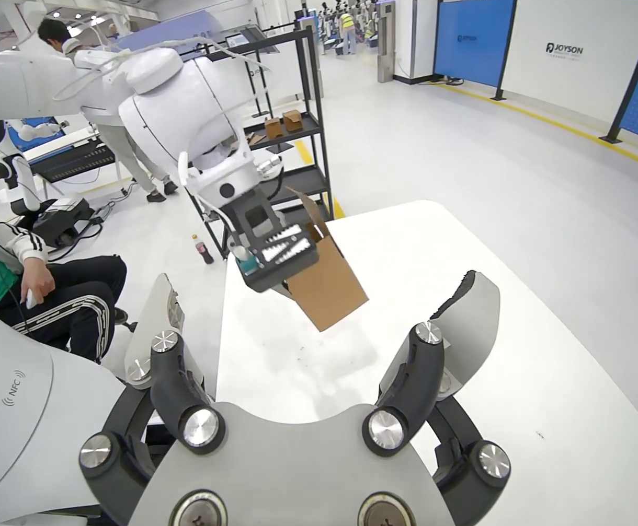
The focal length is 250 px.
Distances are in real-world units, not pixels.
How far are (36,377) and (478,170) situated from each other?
2.510 metres

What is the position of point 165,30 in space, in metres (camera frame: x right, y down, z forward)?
(-2.332, -3.530, 3.442)

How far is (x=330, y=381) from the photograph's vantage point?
0.411 meters

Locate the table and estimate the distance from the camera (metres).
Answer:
(509, 329), 0.428 metres

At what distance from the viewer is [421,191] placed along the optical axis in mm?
1926

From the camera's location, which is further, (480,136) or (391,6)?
(391,6)

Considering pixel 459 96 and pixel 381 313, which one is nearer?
pixel 381 313

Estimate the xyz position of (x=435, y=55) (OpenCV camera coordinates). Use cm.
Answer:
(170.2, -304.2, 360.6)

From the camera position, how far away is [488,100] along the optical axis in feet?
9.974

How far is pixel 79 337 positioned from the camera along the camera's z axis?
0.811 metres

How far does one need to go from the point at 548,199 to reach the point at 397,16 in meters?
3.592

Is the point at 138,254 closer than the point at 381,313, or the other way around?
the point at 381,313

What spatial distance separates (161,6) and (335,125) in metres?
4.105

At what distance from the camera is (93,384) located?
30.9 centimetres

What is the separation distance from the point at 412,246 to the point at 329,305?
1.101 ft

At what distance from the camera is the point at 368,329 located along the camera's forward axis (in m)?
0.465

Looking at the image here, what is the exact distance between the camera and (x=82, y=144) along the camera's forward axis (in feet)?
6.034

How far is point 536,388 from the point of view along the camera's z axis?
1.186 ft
